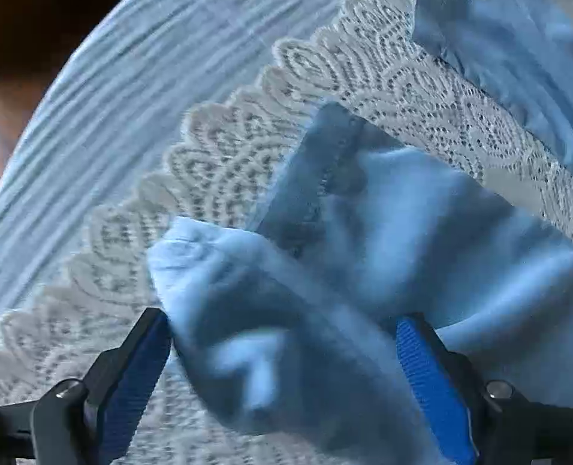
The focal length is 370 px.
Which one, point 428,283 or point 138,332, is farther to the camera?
point 428,283

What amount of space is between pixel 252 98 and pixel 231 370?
100 millimetres

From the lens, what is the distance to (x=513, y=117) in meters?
0.159

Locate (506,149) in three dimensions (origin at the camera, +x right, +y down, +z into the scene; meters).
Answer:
(0.107, -0.039, 0.154)

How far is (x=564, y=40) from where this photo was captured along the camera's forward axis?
19.0 cm

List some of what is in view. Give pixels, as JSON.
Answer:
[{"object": "white lace cloth", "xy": [234, 149]}]

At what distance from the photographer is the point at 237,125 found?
135 millimetres

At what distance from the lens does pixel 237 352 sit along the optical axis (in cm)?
10.8

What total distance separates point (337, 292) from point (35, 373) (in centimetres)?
11.4

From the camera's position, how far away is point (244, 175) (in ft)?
0.430

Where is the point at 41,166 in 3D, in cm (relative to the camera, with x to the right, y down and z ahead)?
(-9.6, -2.5, 12.0)

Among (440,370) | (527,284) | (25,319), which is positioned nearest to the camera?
(440,370)

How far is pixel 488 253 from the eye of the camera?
0.458ft

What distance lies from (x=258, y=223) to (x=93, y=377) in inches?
2.98

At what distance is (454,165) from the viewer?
147 millimetres

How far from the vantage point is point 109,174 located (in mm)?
124

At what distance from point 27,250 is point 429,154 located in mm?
165

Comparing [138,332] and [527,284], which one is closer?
[138,332]
